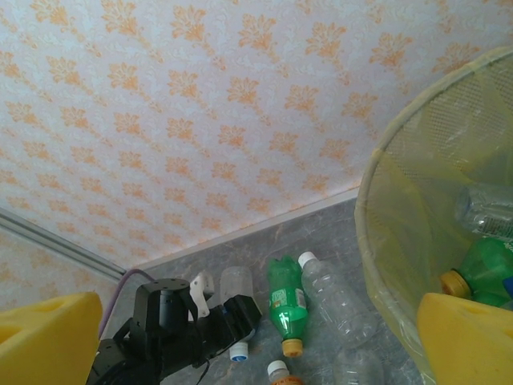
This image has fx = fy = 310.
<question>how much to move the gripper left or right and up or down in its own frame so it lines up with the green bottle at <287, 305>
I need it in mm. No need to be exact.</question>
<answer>43 to the right, 308 down</answer>
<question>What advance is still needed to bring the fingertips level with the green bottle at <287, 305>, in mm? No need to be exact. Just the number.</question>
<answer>296</answer>
